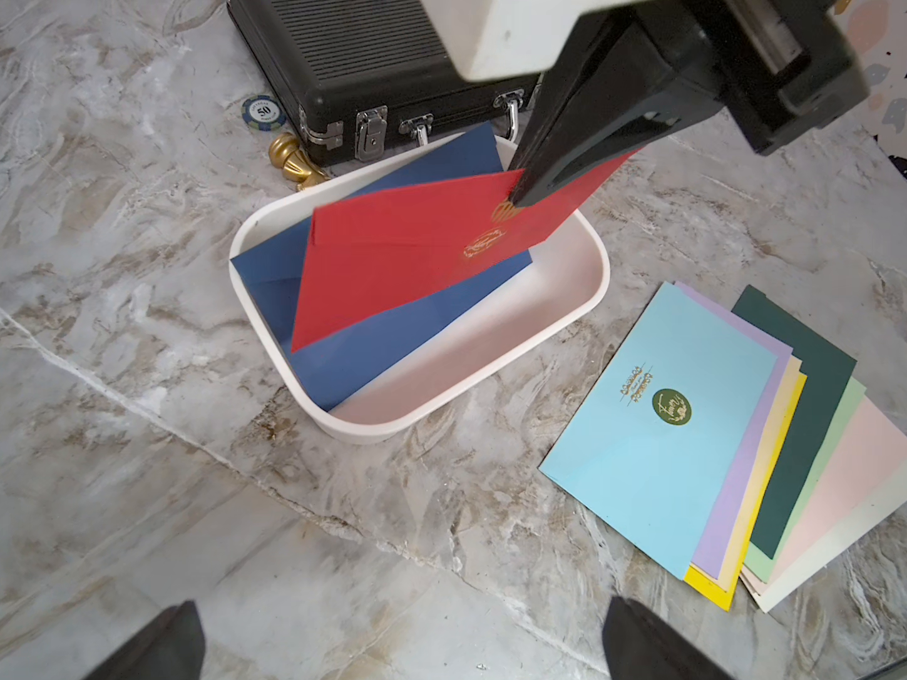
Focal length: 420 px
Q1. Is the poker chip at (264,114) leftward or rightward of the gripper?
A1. left

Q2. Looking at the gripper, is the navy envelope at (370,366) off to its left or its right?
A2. left

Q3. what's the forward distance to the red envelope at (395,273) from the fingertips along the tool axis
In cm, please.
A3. 14.6 cm

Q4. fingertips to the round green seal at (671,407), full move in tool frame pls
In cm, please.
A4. 21.7 cm right, then 8.1 cm down, then 23.4 cm forward

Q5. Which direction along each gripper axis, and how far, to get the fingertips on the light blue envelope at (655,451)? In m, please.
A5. 0.193 m right, then 0.100 m down, then 0.204 m forward

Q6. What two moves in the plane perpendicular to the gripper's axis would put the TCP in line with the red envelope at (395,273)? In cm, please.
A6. 0.4 cm left, then 4.0 cm up

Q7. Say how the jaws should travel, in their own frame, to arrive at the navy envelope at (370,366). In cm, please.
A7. 2.4 cm left, then 3.6 cm down, then 21.0 cm forward

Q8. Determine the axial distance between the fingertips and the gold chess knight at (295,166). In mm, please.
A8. 317 mm

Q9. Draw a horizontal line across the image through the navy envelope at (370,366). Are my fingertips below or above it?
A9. below

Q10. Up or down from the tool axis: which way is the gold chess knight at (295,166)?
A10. up

